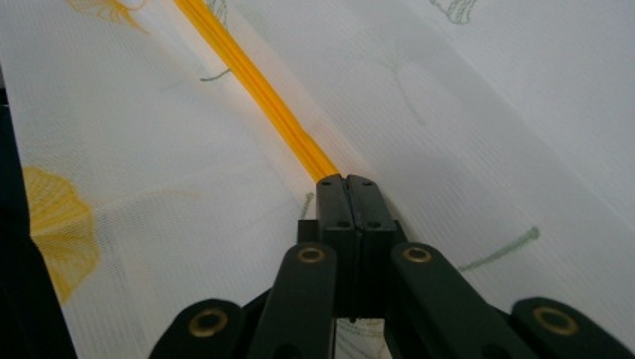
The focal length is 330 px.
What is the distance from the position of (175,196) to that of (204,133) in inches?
1.31

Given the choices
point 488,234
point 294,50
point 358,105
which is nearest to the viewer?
point 488,234

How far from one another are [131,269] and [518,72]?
0.536 feet

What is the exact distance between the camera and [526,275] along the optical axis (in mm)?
91

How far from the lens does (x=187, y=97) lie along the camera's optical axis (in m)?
0.157

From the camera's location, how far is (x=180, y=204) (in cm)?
12.0

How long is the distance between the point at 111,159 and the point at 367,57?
0.372 ft

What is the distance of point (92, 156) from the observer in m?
0.137

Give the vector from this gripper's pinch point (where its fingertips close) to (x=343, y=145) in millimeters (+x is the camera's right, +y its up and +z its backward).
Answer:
(1, 19, -12)

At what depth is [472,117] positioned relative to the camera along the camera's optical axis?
4.18 inches

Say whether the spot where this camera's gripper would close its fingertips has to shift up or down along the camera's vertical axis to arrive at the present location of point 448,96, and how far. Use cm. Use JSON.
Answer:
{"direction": "up", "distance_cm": 3.6}

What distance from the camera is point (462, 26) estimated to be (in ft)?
0.455

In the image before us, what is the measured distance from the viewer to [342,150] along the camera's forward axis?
124 millimetres

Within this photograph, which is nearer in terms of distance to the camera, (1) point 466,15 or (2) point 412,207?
(2) point 412,207

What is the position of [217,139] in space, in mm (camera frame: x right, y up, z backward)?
(-42, 17, -139)

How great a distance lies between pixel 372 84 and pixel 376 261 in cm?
7.3

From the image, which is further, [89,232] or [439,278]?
[89,232]

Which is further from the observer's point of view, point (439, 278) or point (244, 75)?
point (244, 75)

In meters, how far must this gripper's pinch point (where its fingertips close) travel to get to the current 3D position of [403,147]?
0.027

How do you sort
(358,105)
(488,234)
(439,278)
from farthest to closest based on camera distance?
(358,105) > (488,234) > (439,278)

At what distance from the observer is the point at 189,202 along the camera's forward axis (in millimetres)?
121

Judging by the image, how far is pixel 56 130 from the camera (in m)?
0.149

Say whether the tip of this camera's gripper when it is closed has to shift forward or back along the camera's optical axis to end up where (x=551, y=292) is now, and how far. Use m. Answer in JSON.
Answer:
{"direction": "back", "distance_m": 0.023}

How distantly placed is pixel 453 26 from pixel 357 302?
0.408 ft

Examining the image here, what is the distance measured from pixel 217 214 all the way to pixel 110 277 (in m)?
0.039

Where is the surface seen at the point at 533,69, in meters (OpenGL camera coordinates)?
(0.088, 0.044, -0.130)

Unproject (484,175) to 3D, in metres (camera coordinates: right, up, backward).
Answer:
(0.050, 0.001, -0.097)
